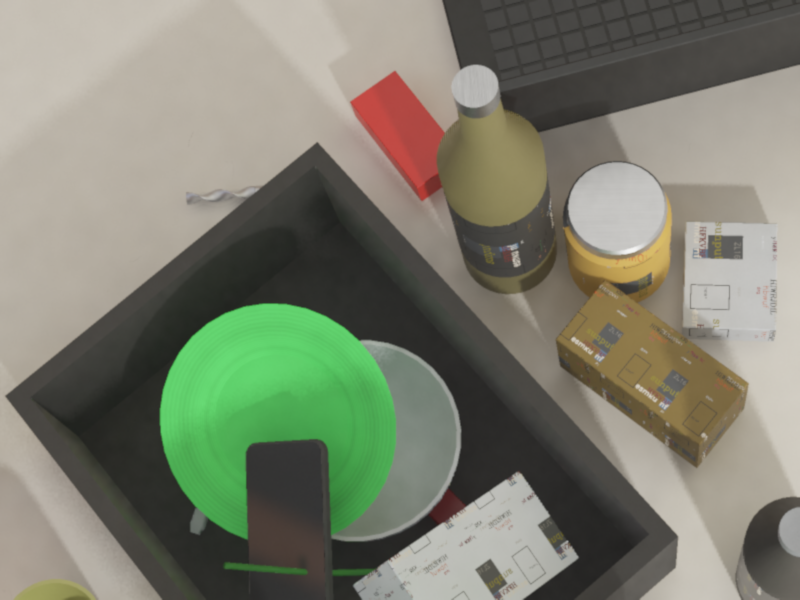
Tell me the distance between the block at (402, 132) and the jar at (618, 230).
=> About 0.23m.
How far does the jar at (618, 230) lie from the point of view of this shot?
=> About 1.28m.
How much more remote from the camera is the block at (402, 132) than the box at (478, 553)?
=> About 0.22m.
How far does the plug at (198, 522) lie from the point of view of this shot?
=> About 1.36m.
how about the point at (264, 158), is it farther than 1m from the camera
=> Yes.
The point at (560, 511): less than 0.7m from camera?
=> No.
In this picture, how far from the camera is the point at (110, 542)?
=> About 1.37m.
